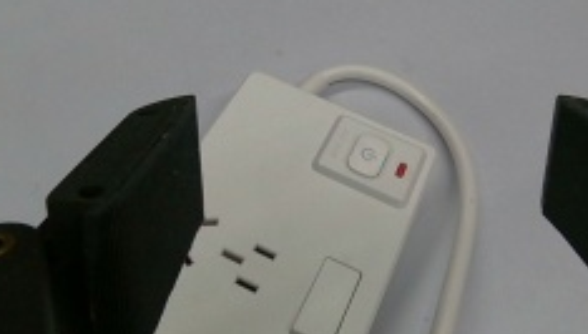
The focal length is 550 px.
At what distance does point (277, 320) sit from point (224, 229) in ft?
0.12

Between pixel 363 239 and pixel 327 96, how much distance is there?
84mm

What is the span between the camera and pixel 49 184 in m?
0.23

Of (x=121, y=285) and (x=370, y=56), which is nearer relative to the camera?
(x=121, y=285)

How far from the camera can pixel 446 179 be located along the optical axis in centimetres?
23.4

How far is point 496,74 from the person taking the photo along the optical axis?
264 millimetres

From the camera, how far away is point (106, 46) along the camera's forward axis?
264 millimetres

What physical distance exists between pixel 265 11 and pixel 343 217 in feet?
0.43

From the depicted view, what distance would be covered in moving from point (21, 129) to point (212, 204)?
3.90 inches

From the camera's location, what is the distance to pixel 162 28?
27.0 centimetres

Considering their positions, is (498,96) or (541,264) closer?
(541,264)

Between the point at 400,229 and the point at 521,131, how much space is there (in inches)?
3.70

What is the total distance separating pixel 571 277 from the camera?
0.703 ft

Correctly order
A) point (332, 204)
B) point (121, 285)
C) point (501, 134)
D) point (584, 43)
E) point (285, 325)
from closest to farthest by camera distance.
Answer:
1. point (121, 285)
2. point (285, 325)
3. point (332, 204)
4. point (501, 134)
5. point (584, 43)

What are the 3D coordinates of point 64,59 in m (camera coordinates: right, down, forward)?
(-0.106, -0.050, 0.259)

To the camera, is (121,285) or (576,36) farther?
(576,36)

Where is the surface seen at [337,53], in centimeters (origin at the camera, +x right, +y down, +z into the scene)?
(2.2, -5.6, 26.7)

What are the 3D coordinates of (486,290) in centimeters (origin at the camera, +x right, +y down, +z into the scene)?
(7.5, 4.8, 21.1)

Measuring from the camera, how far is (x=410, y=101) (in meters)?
0.25

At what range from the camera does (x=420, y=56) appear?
26.8 centimetres

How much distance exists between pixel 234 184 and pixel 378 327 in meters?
0.07

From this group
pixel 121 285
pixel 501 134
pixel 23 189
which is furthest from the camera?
pixel 501 134

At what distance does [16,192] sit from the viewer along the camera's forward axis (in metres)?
0.23
